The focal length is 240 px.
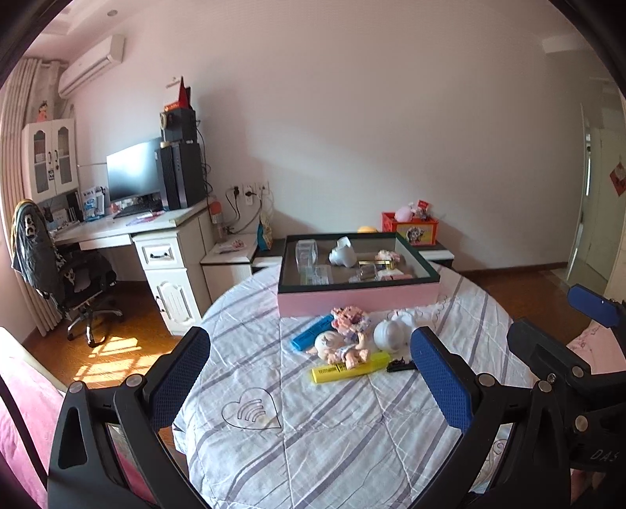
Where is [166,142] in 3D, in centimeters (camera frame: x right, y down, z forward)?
(-77.1, -60.0, 101.6)

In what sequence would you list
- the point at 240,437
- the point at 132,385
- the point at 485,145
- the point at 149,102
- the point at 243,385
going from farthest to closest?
1. the point at 485,145
2. the point at 149,102
3. the point at 243,385
4. the point at 240,437
5. the point at 132,385

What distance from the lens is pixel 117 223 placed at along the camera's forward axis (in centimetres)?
108.5

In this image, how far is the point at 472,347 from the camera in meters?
0.278

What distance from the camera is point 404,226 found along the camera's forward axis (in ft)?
4.406

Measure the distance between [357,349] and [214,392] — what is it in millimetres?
182

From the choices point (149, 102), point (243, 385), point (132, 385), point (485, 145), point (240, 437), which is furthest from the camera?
point (485, 145)

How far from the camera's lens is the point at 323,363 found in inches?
11.35

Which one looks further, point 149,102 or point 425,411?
point 149,102

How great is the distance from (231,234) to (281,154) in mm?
591

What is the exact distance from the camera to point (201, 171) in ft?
4.249

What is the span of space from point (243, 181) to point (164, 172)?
50.7 cm

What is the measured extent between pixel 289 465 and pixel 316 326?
207 mm

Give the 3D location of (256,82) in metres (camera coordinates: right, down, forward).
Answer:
(-0.340, -1.053, 1.176)

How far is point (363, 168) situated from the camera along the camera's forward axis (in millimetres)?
1407

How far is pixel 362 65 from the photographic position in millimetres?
1143

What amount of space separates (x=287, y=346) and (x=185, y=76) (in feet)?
5.658

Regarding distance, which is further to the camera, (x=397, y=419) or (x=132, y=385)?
(x=397, y=419)

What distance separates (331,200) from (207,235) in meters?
0.777

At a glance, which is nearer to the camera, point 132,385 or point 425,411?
point 132,385

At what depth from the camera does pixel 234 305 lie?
0.405 metres

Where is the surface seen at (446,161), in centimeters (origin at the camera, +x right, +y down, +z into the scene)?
(91.1, -63.0, 138.1)

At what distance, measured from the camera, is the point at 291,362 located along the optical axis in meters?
0.291
